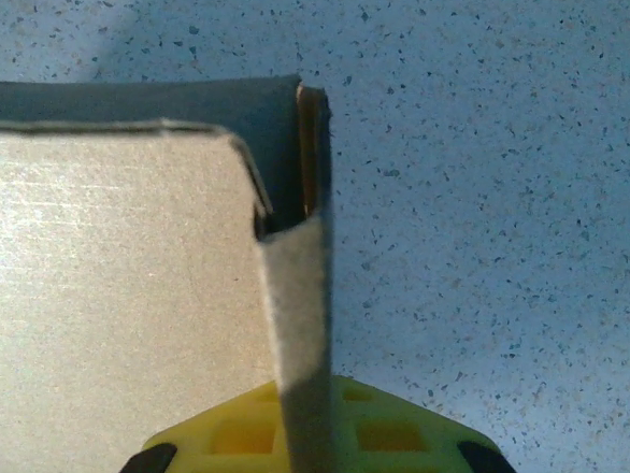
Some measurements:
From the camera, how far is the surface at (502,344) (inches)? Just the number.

7.8

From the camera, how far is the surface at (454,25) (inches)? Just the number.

7.9

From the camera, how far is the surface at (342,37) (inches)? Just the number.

7.6

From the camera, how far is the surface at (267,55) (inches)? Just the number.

7.4

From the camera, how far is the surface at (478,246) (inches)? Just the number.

7.8

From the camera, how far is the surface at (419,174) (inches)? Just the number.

7.7

